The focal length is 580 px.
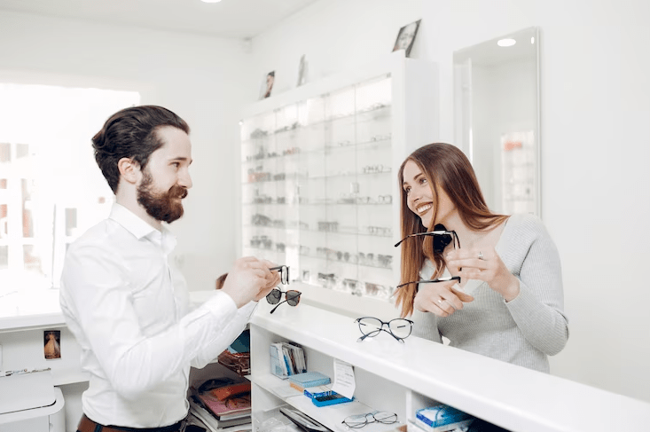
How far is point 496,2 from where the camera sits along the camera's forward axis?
329 centimetres

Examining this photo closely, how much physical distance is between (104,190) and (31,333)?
310 cm

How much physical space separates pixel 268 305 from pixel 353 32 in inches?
116

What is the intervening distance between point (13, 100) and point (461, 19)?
404 cm

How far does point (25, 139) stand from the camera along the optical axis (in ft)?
17.3

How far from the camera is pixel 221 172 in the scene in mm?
6098

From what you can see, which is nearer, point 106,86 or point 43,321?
point 43,321

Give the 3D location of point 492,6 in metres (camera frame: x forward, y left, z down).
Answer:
(3.32, -0.96, -1.20)

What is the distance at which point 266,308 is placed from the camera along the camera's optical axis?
7.41ft

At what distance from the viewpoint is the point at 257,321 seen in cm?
210

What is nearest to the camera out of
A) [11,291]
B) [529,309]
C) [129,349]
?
[129,349]

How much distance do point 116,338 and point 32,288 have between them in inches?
183

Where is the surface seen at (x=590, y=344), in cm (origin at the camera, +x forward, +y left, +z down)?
(284, -130, 63)

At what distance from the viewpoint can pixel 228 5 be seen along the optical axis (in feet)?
16.4

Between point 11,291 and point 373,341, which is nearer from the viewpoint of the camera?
point 373,341

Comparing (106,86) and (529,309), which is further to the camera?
(106,86)

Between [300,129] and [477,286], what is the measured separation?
3310 mm

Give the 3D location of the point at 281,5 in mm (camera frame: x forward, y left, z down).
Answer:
(5074, 382, -1847)

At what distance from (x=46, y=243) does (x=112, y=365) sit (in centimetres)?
461

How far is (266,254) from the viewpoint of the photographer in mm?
5473

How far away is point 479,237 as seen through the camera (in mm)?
1860

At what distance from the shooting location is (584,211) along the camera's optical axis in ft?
9.39

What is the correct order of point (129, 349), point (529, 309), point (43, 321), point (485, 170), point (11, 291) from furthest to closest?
point (11, 291), point (485, 170), point (43, 321), point (529, 309), point (129, 349)
